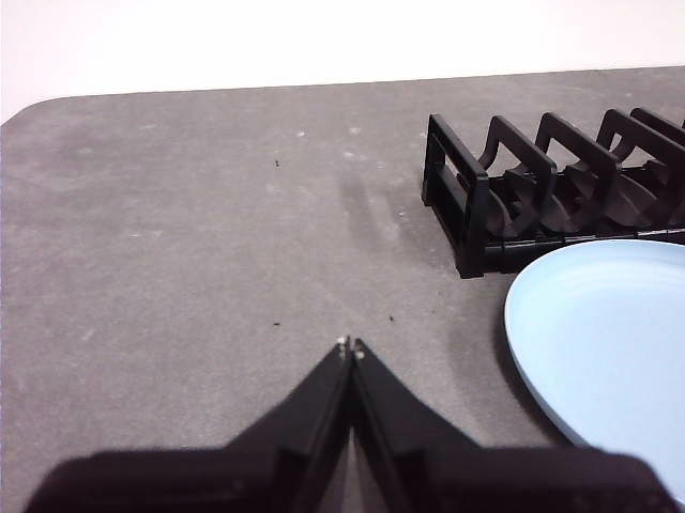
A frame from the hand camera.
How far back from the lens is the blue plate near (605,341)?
0.290 m.
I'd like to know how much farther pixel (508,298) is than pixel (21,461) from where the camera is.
0.056 m.
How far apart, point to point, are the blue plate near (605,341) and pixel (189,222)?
0.315 m.
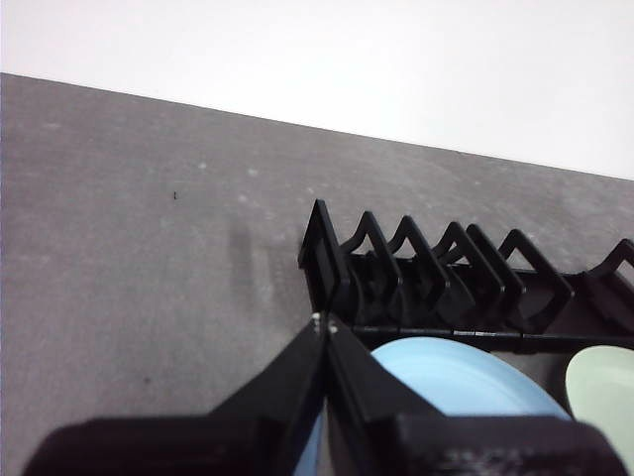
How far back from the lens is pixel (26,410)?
0.280 m.
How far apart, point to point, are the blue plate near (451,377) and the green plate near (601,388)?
0.163 m.
